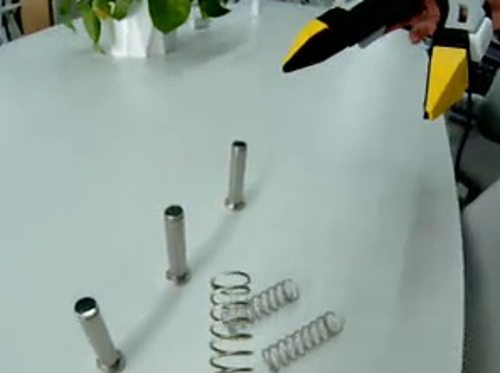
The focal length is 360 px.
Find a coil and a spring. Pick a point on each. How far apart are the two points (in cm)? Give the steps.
Coil: at (283, 293), depth ≈ 23.5 cm
Spring: at (325, 326), depth ≈ 21.6 cm
Offset across the image ≈ 3.2 cm
Depth offset = 23.5 - 21.6 = 1.9 cm
Straight-line distance = sqrt(offset across the image^2 + depth offset^2) = sqrt(3.2^2 + 1.9^2) = 3.7 cm
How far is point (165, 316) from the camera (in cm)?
22.1
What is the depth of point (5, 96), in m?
0.50
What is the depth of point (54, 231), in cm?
27.1
